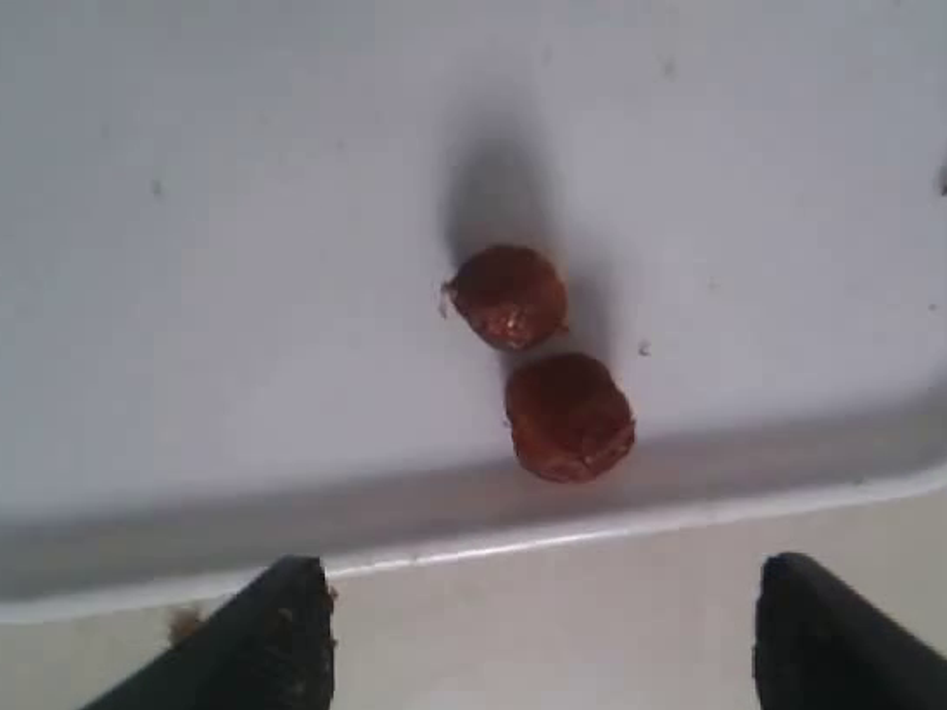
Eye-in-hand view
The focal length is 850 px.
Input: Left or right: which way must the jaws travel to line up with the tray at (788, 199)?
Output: Right, I think.
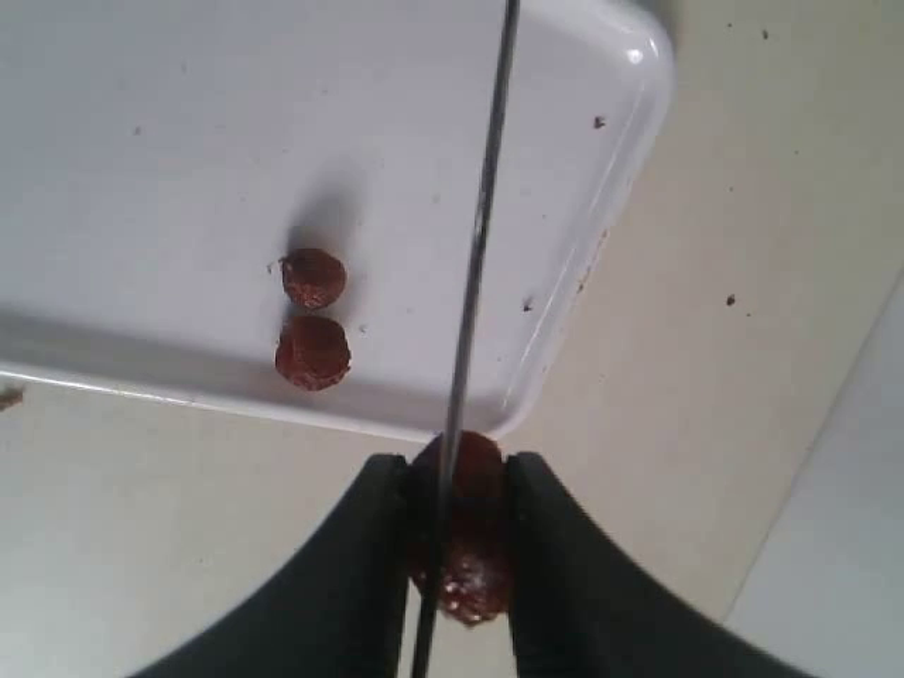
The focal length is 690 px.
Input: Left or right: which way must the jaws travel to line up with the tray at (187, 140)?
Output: Left, I think.
